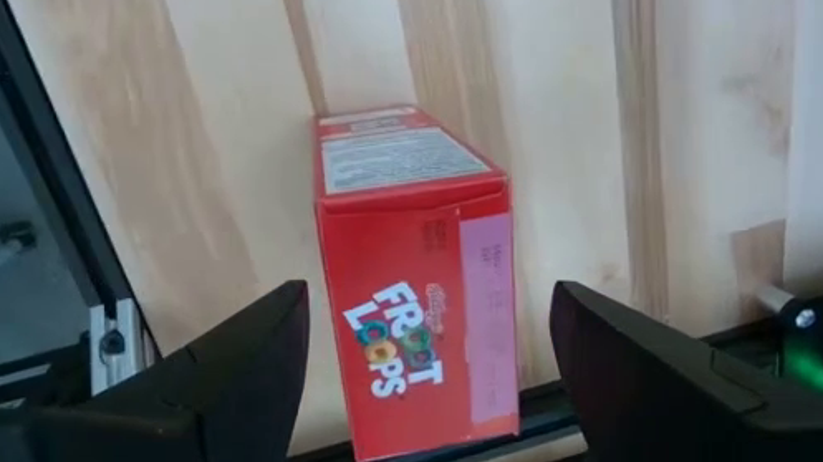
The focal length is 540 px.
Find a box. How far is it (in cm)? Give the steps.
Location: (413, 204)
Edges: (330, 292), (512, 266)
Apparent size = sqrt((512 - 330)^2 + (292 - 266)^2) = 184 px
True size: about 4.0 cm
Distance = focal length * true size / apparent size = 540 * 4.0 / 184 = 11.7 cm
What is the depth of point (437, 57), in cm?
22.3
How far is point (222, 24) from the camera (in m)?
0.205
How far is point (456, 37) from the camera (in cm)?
22.2
